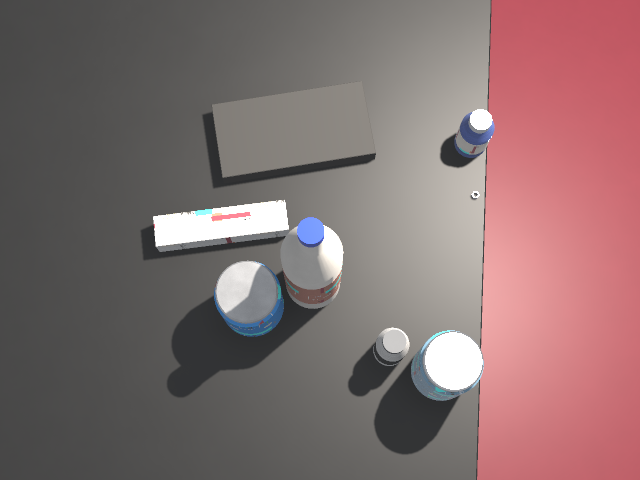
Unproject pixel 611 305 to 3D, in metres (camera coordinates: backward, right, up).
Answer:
(-2.139, 0.661, -0.148)

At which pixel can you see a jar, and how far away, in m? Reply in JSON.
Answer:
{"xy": [447, 365], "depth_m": 1.153}

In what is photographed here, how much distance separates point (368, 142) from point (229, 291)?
1.009 ft

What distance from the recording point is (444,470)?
1.260m

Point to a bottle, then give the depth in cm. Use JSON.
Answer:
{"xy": [474, 133], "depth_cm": 128.5}

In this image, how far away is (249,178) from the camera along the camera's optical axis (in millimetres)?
1347

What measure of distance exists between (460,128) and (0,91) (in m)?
0.670

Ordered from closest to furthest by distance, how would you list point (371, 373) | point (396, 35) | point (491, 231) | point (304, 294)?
point (304, 294) < point (371, 373) < point (396, 35) < point (491, 231)

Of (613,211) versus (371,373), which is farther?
(613,211)

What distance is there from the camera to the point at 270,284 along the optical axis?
119.5cm

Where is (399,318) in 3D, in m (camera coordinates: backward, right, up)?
(-1.306, 0.110, -0.109)

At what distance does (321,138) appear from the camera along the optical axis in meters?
1.336

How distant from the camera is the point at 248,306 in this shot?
118.9cm

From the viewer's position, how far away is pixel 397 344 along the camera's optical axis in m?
1.198

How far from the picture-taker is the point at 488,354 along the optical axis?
211.4cm

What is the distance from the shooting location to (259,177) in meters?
1.350

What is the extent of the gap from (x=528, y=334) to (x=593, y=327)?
0.148 meters

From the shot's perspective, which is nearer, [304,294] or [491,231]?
[304,294]

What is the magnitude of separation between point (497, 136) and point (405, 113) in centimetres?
90.7
